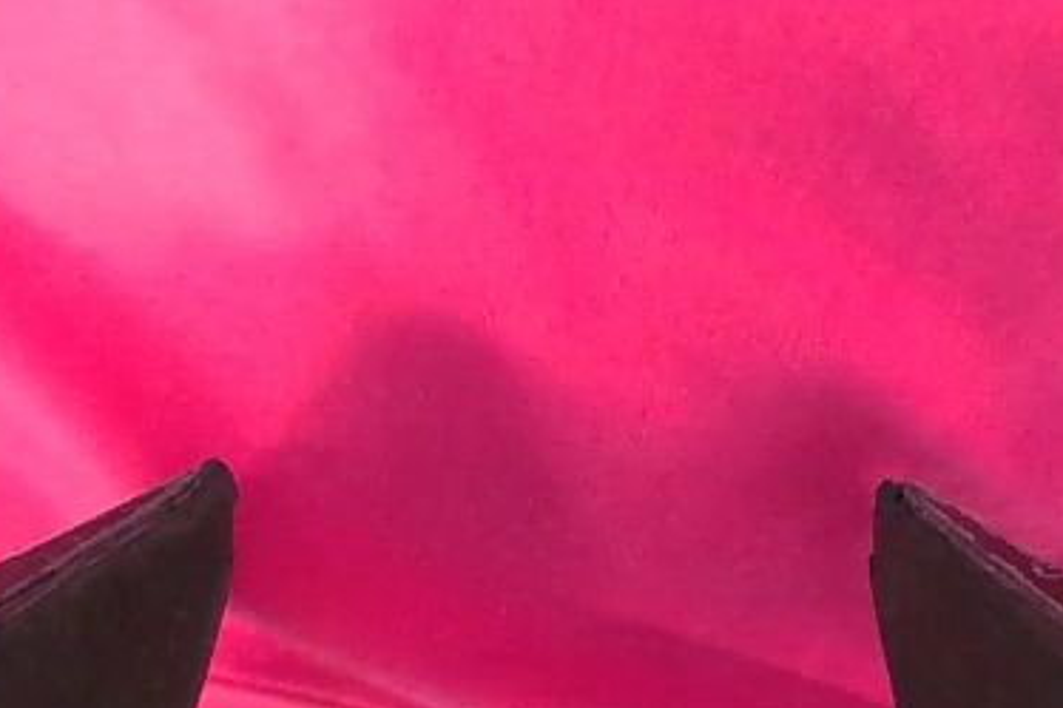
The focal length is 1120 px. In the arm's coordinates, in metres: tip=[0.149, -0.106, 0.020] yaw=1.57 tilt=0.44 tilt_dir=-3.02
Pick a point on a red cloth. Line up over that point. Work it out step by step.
Red cloth: pixel (581, 126)
Spot straight below the gripper: (559, 446)
Gap right in the picture ≈ 0.003 m
Gap up in the picture ≈ 0.047 m
Picture right, in the arm's axes = (cos(yaw), sin(yaw)) = (cos(1.57), sin(1.57)) = (0.001, 1.000)
Picture up, in the arm's axes = (-sin(yaw), cos(yaw)) = (-1.000, 0.001)
Move = gap right · picture right + gap up · picture up = 0.003 · (0.001, 1.000) + 0.047 · (-1.000, 0.001) = (-0.047, 0.003) m
Target = tip + move = (0.149, -0.106) + (-0.047, 0.003) = (0.102, -0.103) m
Distance to move = √((-0.047)² + 0.003²) = 0.047 m
Lined up already (within 0.02 m)? 0.047 ≥ 0.02, so no
